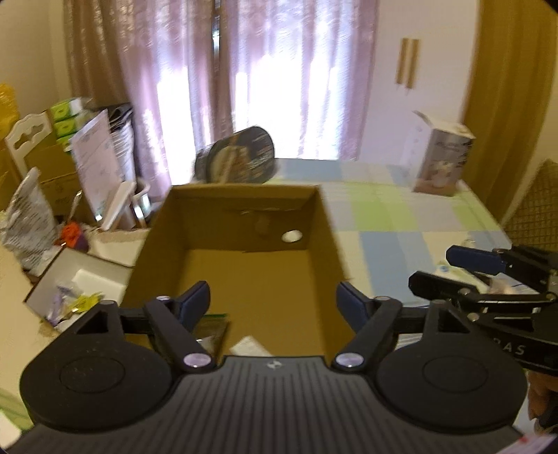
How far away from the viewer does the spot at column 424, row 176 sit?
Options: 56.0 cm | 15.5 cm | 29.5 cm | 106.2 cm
56.0 cm

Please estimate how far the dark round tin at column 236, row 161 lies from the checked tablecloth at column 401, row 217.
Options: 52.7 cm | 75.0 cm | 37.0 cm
37.0 cm

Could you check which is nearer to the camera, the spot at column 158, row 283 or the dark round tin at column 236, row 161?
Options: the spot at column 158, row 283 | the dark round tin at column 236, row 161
the spot at column 158, row 283

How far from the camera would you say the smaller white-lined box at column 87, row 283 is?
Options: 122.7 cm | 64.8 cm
64.8 cm

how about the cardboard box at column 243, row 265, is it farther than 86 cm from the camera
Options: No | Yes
No

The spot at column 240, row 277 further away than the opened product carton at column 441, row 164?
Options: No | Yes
No

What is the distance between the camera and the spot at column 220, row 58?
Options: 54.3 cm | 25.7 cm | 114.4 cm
114.4 cm

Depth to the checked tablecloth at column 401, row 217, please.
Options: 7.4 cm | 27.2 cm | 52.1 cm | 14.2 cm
52.1 cm

